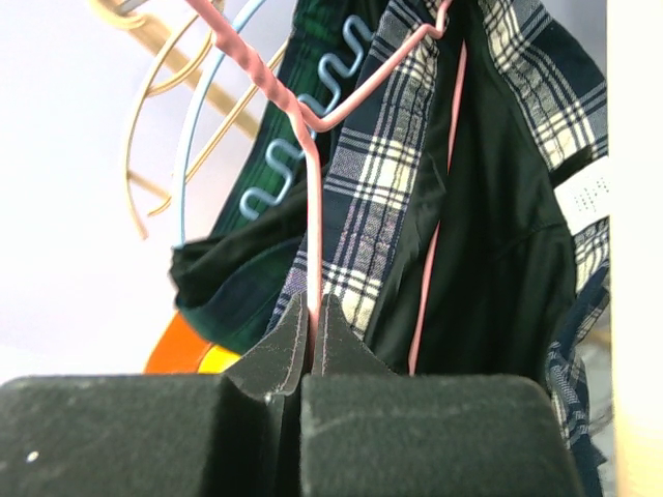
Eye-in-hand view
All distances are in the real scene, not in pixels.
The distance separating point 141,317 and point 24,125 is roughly 483 mm.
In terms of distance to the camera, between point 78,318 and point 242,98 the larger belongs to point 78,318.
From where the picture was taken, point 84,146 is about 619 mm away.
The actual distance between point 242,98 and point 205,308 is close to 310 mm.
